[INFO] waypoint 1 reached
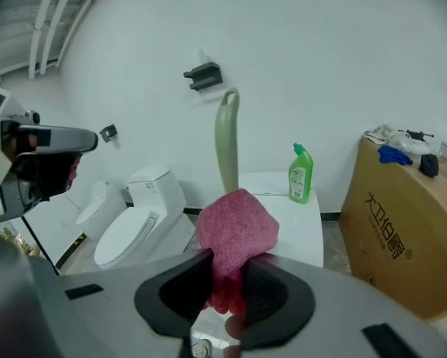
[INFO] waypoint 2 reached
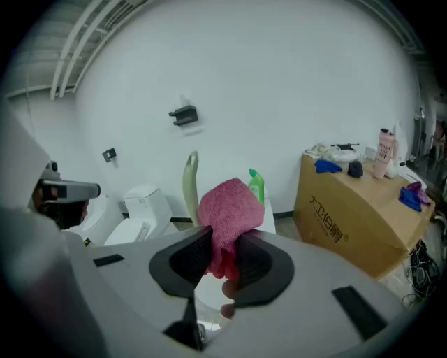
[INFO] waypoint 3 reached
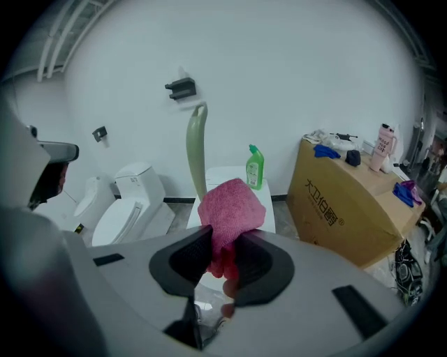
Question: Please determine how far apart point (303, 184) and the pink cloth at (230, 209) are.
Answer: About 75.3 cm apart.

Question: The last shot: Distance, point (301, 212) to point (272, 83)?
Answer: Estimated: 87.3 cm.

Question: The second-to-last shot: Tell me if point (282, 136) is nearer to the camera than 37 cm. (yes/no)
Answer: No

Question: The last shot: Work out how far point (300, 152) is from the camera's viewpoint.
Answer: Looks like 65.0 cm.

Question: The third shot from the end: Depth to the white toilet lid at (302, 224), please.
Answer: Roughly 37.2 cm from the viewpoint.

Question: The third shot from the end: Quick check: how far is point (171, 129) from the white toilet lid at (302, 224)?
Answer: Looks like 88.8 cm.

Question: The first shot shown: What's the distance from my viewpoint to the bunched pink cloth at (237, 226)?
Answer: Maybe 9.7 cm.

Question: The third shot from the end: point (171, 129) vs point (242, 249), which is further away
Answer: Point (171, 129) lies farther out.

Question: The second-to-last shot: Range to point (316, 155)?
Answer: Around 55.3 cm.

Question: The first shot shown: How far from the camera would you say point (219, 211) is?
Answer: About 10.8 cm.

